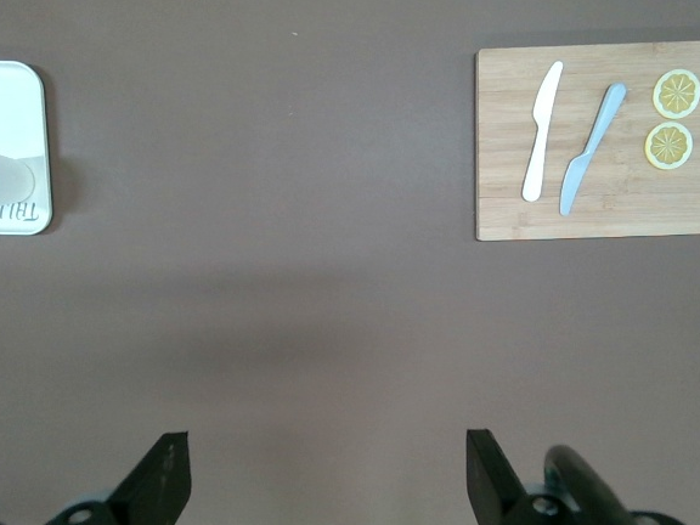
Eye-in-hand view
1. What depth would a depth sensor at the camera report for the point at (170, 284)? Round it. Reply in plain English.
It's roughly 64 cm from the lens.
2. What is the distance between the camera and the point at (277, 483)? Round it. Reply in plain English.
It's about 68 cm away.
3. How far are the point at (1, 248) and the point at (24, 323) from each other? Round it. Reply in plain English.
Close to 11 cm.
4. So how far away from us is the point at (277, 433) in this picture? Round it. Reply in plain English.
I'd estimate 67 cm.
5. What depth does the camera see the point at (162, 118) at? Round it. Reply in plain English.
Looks like 61 cm.
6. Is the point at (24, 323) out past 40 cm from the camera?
yes
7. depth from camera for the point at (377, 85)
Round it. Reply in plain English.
Somewhere near 60 cm.
